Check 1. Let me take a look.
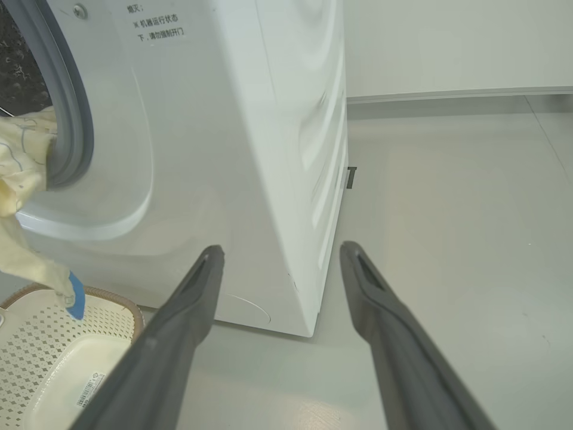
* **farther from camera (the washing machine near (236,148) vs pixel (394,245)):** Pixel (394,245).
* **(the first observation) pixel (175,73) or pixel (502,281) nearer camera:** Pixel (175,73).
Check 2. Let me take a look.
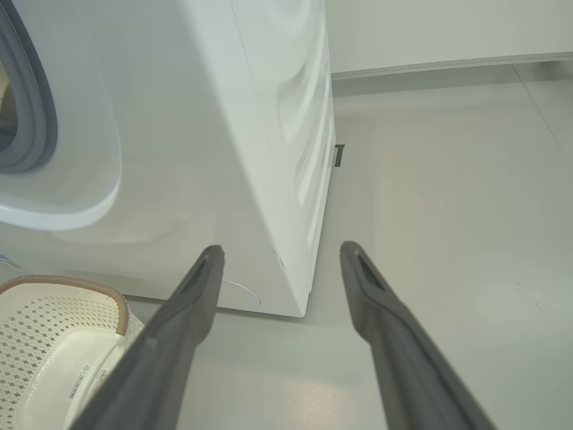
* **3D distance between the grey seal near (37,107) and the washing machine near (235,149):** 16.8 centimetres.
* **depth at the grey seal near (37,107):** 22.2 centimetres.
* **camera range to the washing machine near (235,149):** 20.3 centimetres.
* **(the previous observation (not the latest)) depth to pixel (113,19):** 15.0 centimetres.
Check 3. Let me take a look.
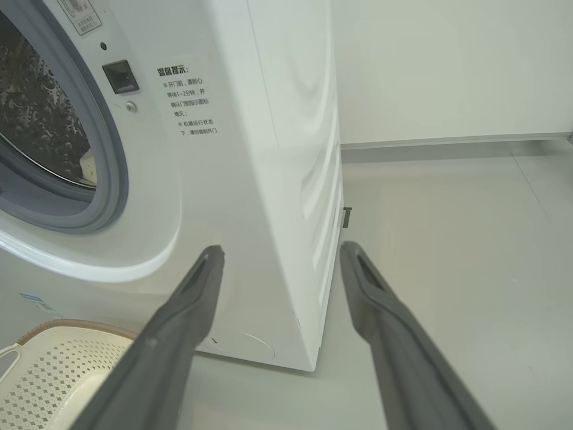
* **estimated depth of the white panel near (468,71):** 70.0 centimetres.
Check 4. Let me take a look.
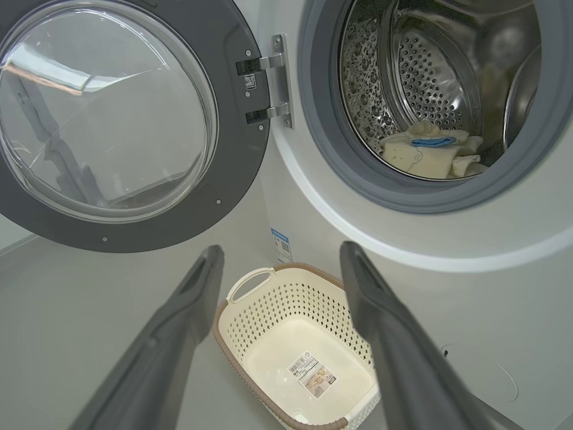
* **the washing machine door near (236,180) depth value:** 51.0 centimetres.
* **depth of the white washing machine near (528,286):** 31.1 centimetres.
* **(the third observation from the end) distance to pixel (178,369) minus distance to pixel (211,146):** -12.8 centimetres.
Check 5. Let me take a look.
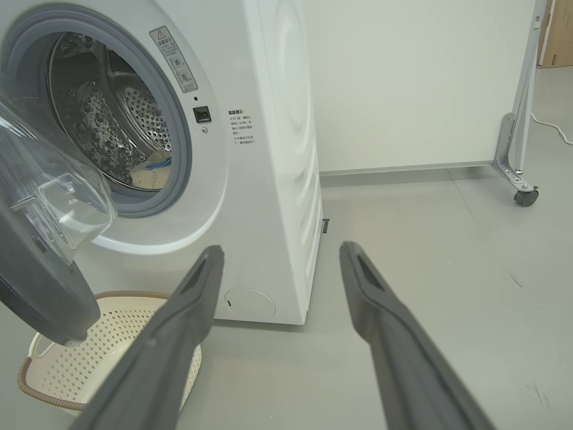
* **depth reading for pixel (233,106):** 38.4 centimetres.
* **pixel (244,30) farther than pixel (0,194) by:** 10.9 centimetres.
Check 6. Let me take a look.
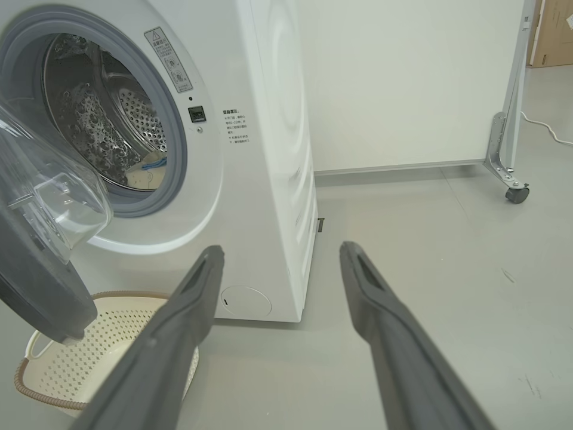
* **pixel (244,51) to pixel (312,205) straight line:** 53.0 centimetres.
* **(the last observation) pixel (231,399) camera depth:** 53.0 centimetres.
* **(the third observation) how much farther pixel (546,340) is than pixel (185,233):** 15.9 centimetres.
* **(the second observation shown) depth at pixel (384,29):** 67.9 centimetres.
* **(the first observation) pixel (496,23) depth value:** 61.8 centimetres.
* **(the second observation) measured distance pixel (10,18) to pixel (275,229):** 23.9 centimetres.
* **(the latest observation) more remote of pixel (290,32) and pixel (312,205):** Pixel (312,205).
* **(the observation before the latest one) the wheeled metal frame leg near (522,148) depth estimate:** 98.6 centimetres.
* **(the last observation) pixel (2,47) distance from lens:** 39.9 centimetres.
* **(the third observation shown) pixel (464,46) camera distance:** 66.6 centimetres.
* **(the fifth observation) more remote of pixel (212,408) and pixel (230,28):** Pixel (212,408).
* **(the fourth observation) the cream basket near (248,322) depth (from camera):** 57.4 centimetres.
